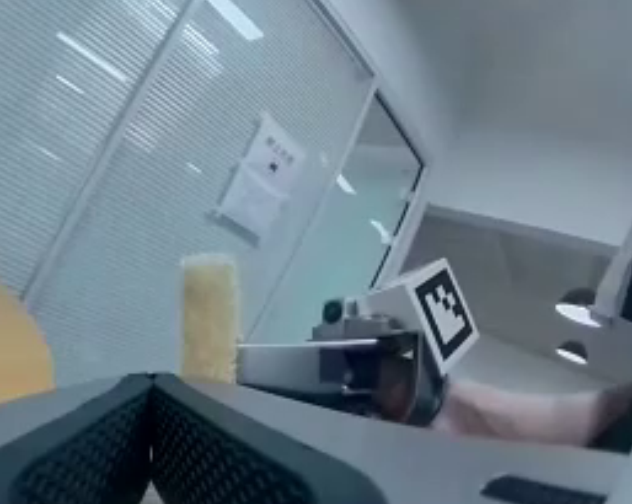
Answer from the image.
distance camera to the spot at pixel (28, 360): 53 cm
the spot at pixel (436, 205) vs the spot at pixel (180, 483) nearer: the spot at pixel (180, 483)
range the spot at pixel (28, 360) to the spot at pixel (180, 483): 65 cm
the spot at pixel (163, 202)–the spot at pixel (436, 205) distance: 225 cm
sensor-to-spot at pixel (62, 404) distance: 8 cm
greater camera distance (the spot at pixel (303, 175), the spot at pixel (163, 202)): the spot at pixel (303, 175)
